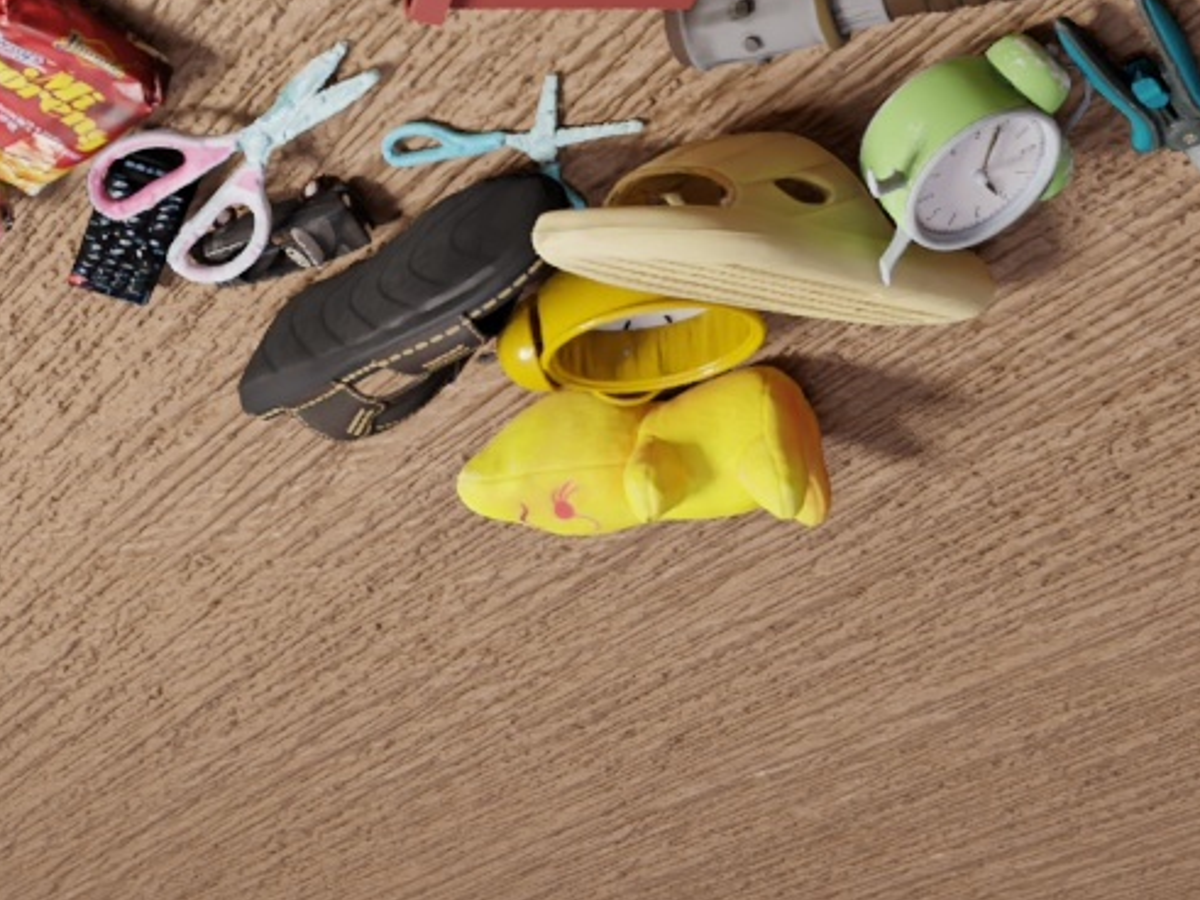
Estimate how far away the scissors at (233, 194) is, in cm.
108.7
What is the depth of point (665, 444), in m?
1.18
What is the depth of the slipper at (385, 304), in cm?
112.9
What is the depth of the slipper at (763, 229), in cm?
103.9
